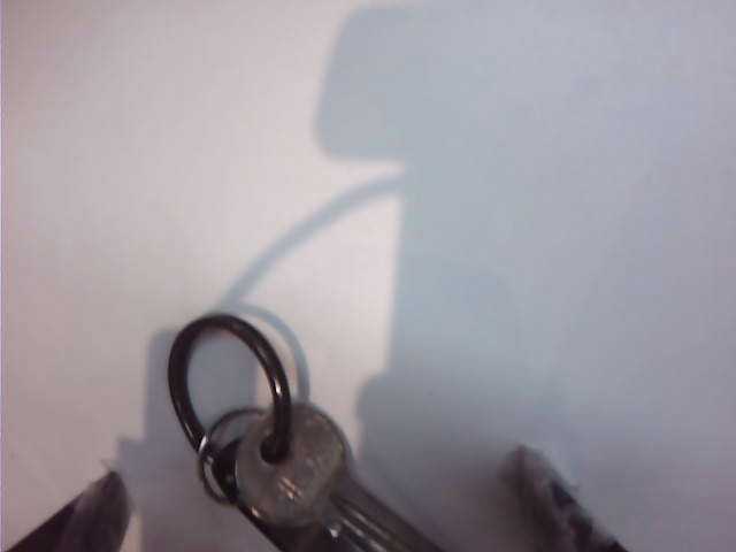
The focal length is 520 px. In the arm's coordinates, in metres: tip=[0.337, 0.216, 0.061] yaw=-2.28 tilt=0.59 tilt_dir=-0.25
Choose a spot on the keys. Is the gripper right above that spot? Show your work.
Keys: at (270, 454)
Where the gripper would land: (355, 447)
Gap right in the picture: about -0.016 m
Gap up in the picture: about 0.000 m
Picture right, in the arm's axes = (cos(yaw), sin(yaw)) = (cos(-2.28), sin(-2.28)) = (-0.651, -0.759)
Picture up, in the arm's axes = (-sin(yaw), cos(yaw)) = (0.759, -0.651)
Move = gap right * picture right + gap up * picture up = -0.016 * (-0.651, -0.759) + 0.000 * (0.759, -0.651) = (0.010, 0.012) m
Goal = tip + move = (0.337, 0.216) + (0.010, 0.012) = (0.347, 0.228) m
Length of the move = sqrt(0.010^2 + 0.012^2) = 0.016 m
Lined up (within 0.02 m)? 0.016 < 0.02, so yes
